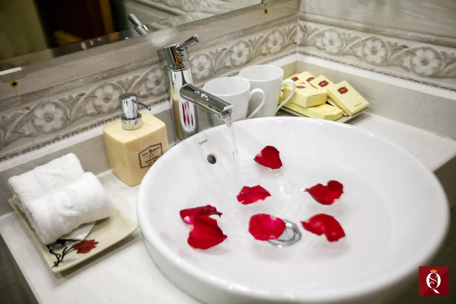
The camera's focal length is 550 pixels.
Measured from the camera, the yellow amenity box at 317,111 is 1055 mm away.
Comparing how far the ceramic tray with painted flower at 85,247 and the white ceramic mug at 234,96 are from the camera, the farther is the white ceramic mug.
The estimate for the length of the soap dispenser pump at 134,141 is 148 mm.
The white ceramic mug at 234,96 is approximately 96 mm in width.
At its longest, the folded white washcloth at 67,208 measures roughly 114 mm.
